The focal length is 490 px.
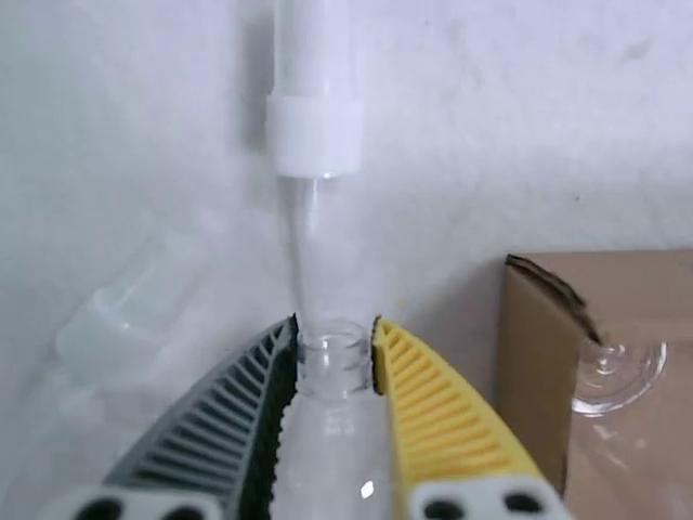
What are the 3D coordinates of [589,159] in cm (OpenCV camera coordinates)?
(6.9, -2.9, 13.9)

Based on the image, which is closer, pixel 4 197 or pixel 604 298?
pixel 604 298

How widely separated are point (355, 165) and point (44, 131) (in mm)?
85

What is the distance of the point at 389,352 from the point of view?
0.122 metres

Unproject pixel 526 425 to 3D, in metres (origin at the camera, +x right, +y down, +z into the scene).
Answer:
(0.049, 0.045, 0.134)

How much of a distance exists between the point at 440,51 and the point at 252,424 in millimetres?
105

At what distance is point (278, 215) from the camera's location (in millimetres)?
139

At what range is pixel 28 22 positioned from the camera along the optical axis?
0.417 ft

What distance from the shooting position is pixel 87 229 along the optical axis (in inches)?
5.45

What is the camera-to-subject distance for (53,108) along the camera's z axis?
0.132m

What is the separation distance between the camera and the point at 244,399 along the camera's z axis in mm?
103

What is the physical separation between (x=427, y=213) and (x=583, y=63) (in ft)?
0.190

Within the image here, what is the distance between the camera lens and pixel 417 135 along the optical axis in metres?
0.136

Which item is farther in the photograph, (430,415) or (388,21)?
(388,21)

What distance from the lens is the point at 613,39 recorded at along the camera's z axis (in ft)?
0.434

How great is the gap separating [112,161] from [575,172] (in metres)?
0.130

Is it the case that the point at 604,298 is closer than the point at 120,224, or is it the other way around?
the point at 604,298
